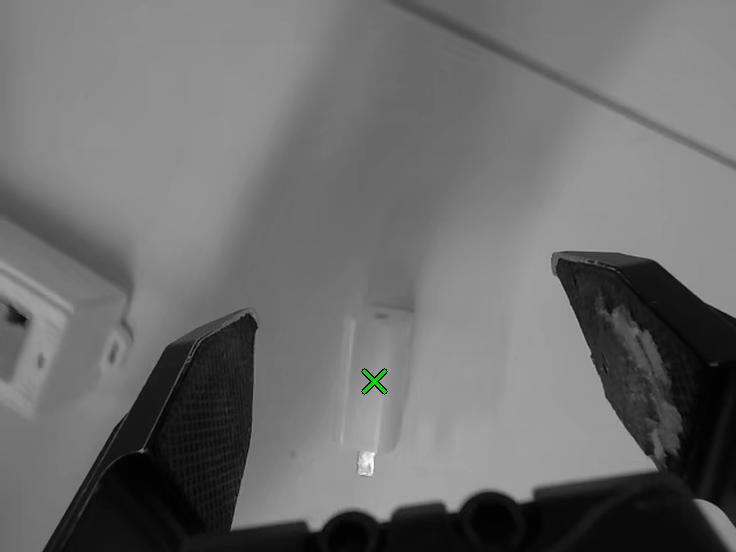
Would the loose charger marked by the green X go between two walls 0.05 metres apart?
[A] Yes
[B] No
A
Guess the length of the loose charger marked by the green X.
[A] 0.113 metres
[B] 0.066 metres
B
